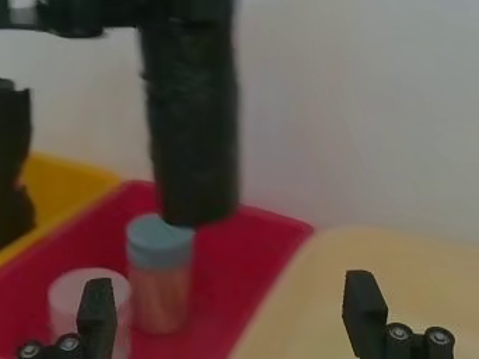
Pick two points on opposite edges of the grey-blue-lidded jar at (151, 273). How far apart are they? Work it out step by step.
Physical size ≈ 4.7 cm
Opposite edges: (129, 273), (191, 273)
Size in the image = 191 − 129 = 62 px
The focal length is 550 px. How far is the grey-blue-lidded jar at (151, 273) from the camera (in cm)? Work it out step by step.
Distance from the camera = focal length × physical size ÷ size in the image = 550 × 4.7 ÷ 62 = 41.7 cm
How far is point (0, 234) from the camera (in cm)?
47.5
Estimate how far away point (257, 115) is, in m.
0.510
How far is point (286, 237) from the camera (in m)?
0.466
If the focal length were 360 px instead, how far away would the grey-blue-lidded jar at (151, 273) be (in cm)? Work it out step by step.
Distance from the camera = focal length × physical size ÷ size in the image = 360 × 4.7 ÷ 62 = 27.3 cm
